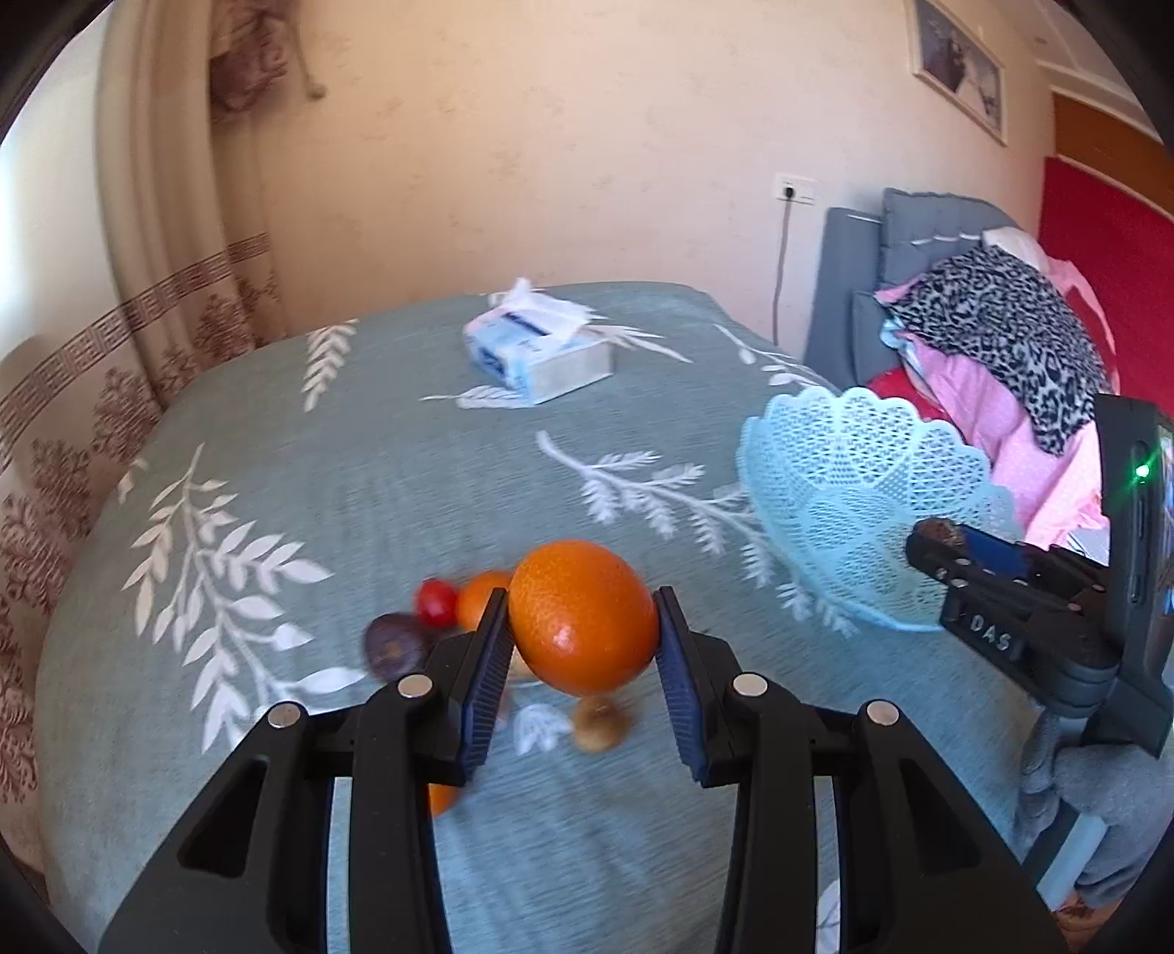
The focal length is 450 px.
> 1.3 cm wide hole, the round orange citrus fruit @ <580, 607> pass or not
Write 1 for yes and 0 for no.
0
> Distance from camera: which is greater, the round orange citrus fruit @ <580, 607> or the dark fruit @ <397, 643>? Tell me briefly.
The more distant is the dark fruit.
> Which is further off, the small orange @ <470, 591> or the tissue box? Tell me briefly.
The tissue box is deeper.
